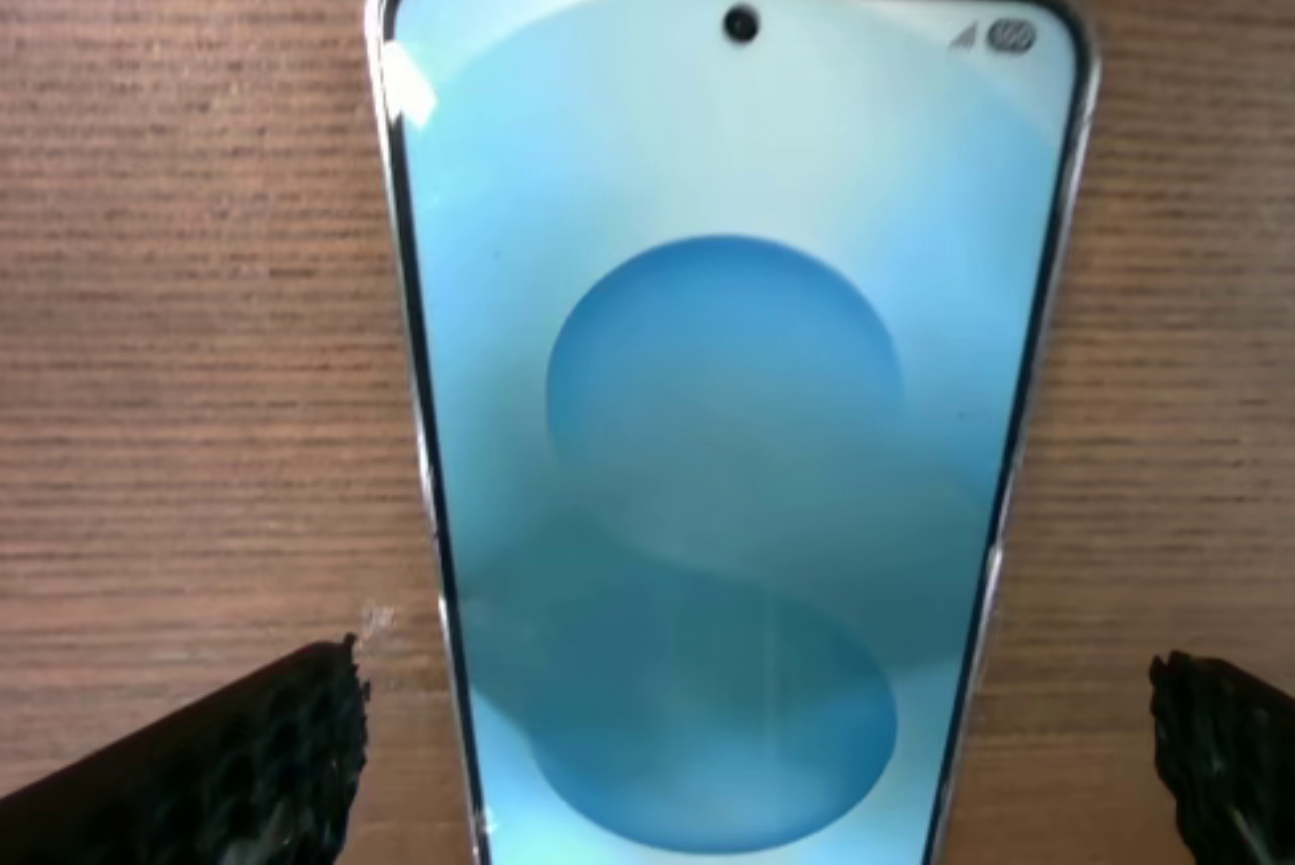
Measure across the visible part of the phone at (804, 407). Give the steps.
Physical size ≈ 7.6 cm
Opposite edges: (416, 407), (1024, 407)
Size in the image = 1024 − 416 = 608 px
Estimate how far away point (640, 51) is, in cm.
8.9
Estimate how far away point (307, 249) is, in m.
0.10
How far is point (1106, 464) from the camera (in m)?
0.12
